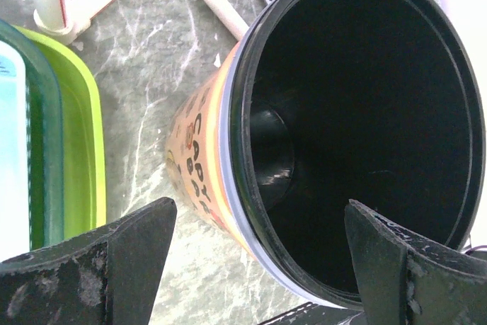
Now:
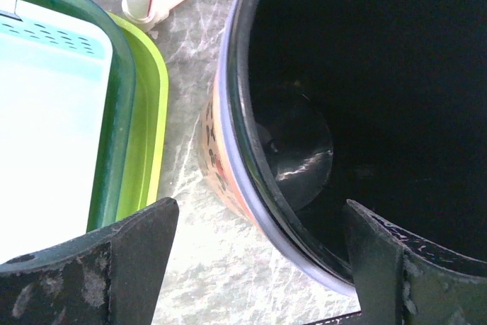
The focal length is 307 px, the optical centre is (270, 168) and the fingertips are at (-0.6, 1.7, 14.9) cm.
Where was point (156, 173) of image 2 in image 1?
[102, 187]
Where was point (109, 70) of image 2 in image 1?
[25, 87]
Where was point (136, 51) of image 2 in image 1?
[58, 65]
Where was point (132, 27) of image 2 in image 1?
[50, 41]
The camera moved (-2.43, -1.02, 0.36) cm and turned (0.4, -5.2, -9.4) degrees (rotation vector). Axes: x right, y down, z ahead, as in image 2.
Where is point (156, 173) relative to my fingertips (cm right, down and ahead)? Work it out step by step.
Match in image 1: (102, 187)
Lens distortion: small, but there's too little parallax to triangulate reliably
Depth ≈ 32.2 cm
Right of the camera = (x - centre x) * depth / focal length = (156 - 270) * 32.2 / 307 = -12.0 cm
Down from the camera = (y - centre y) * depth / focal length = (173 - 168) * 32.2 / 307 = 0.5 cm
Offset = (right, down, depth) - fingertips = (-12.0, 0.5, 32.2) - (-0.6, 1.7, 14.9) = (-11.4, -1.2, 17.3) cm
Is that point where the fingertips would close? no
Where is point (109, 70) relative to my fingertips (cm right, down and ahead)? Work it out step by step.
Match in image 1: (25, 87)
Lens distortion: small
Without the rotation = (25, 87) rotated by (-0.4, 5.2, 9.4) degrees = (83, 60)
Parallax in x = 83 - 109 = -26 px
Pixels from centre = 83 - 270 = -187 px
Depth = (focal length * move right - pixels from centre * move ahead) / parallax = (307 * (-2.43) - (-187) * 0.36) / (-26) = (-746.01 - (-67.32)) / (-26) = -678.69 / (-26) = 26.1 cm
Right of the camera ≈ -13.9 cm
Down from the camera ≈ -8.4 cm
Offset = (right, down, depth) - fingertips = (-13.9, -8.4, 26.1) - (-0.6, 1.7, 14.9) = (-13.3, -10.1, 11.2) cm
Is that point where the fingertips would close? no
